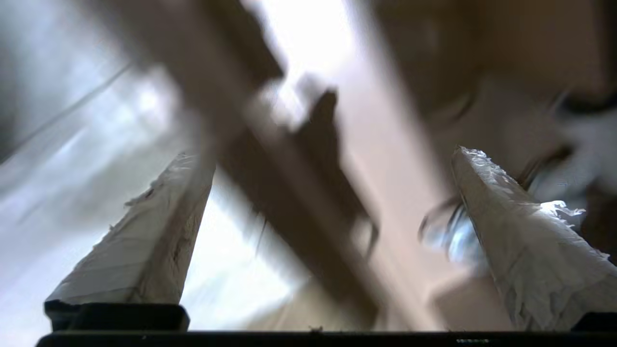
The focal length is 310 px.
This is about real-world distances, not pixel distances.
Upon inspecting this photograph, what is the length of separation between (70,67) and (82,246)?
354mm

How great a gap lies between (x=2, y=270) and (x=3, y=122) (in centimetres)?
32.6

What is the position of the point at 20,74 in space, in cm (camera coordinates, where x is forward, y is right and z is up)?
(47.8, -45.6, 15.9)

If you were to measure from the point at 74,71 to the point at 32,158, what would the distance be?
184mm

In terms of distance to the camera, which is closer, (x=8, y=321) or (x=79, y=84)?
(x=79, y=84)

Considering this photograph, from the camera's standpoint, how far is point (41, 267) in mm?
629

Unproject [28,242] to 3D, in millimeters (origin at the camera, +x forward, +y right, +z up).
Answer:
(601, -558, -131)

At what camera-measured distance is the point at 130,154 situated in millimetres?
551

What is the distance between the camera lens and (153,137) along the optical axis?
0.546 metres

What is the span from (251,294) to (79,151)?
455 mm

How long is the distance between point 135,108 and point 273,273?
43.5cm

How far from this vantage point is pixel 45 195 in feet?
1.850

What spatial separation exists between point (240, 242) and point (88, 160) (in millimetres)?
320

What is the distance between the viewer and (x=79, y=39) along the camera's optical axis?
1.534 ft

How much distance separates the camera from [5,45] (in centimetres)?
45.9

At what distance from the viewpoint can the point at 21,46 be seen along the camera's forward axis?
18.21 inches

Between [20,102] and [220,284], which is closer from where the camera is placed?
[20,102]

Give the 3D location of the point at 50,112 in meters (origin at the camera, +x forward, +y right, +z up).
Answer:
(0.506, -0.432, 0.106)

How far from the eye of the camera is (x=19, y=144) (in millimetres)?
522

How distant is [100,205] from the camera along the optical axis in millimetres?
585
